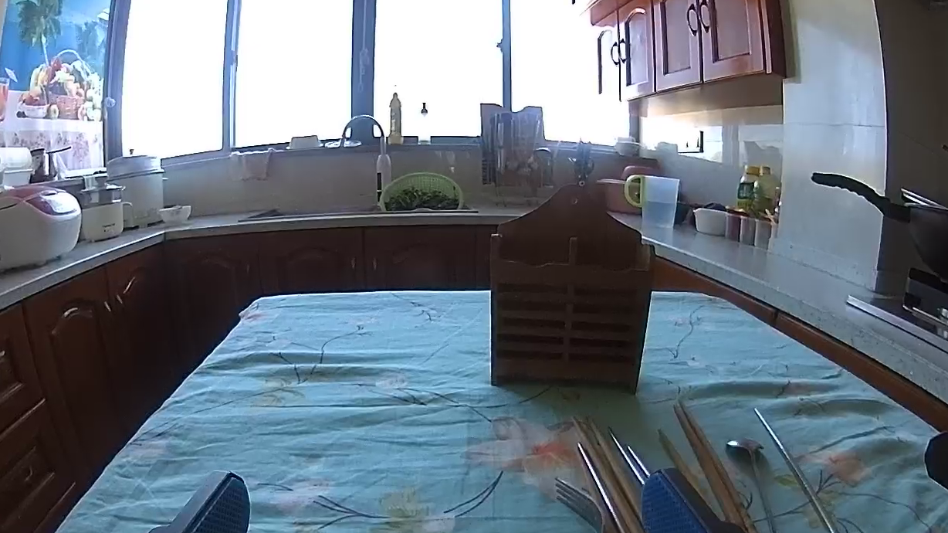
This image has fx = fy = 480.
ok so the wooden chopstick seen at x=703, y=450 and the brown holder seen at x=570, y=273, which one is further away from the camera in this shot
the brown holder

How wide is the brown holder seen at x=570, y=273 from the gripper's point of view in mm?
approximately 155 millimeters

